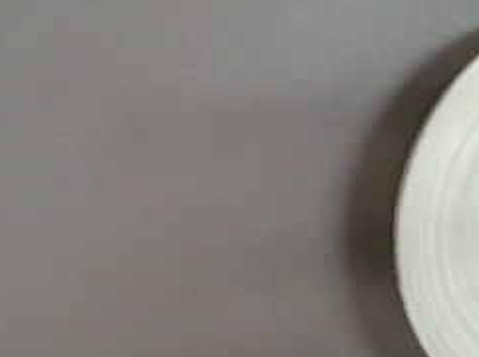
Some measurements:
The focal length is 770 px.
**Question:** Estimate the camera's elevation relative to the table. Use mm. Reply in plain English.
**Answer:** The lens's height over the table is 485 mm.

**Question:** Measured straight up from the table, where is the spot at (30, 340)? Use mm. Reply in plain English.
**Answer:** The spot at (30, 340) is 0 mm above the table.

